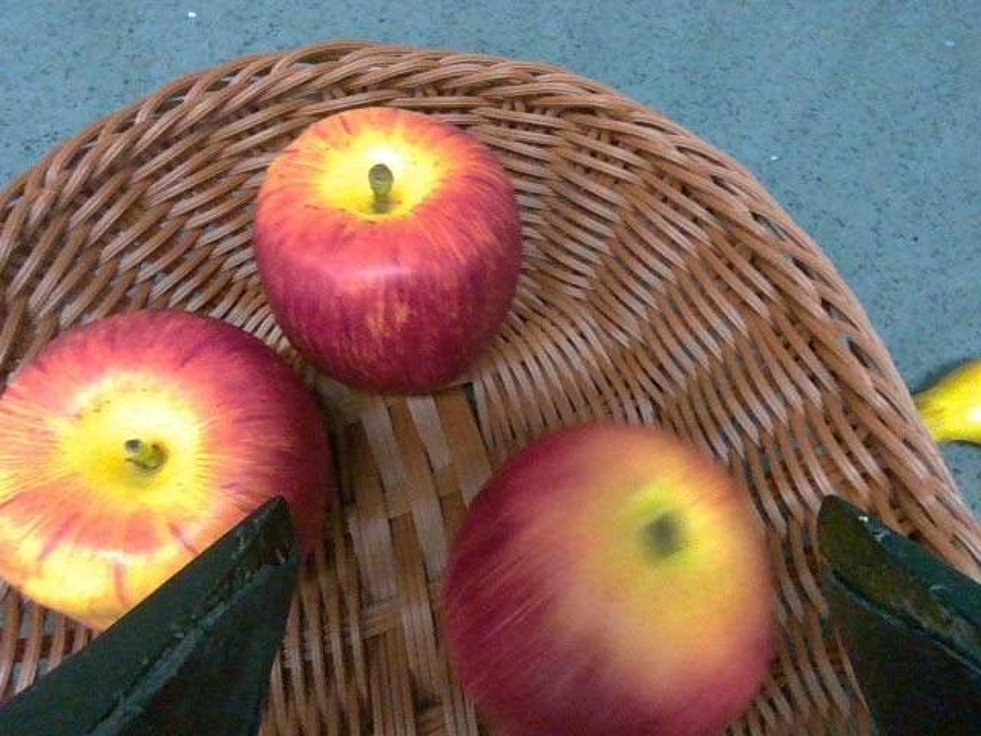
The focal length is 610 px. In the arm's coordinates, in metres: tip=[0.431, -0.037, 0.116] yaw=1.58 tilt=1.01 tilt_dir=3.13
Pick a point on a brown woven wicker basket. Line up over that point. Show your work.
Brown woven wicker basket: pixel (679, 307)
Where the gripper would land: (536, 520)
Gap right in the image ≈ 0.054 m
Gap up in the image ≈ 0.082 m
Image right, in the arm's axes = (cos(yaw), sin(yaw)) = (cos(1.58), sin(1.58)) = (-0.009, 1.000)
Image up, in the arm's axes = (-sin(yaw), cos(yaw)) = (-1.000, -0.009)
Move = gap right × image right + gap up × image up = 0.054 × (-0.009, 1.000) + 0.082 × (-1.000, -0.009) = (-0.082, 0.053) m
Goal = tip + move = (0.431, -0.037) + (-0.082, 0.053) = (0.349, 0.016) m
Distance to move = √((-0.082)² + 0.053²) = 0.098 m
Lined up already (within 0.02 m)? 0.098 ≥ 0.02, so no
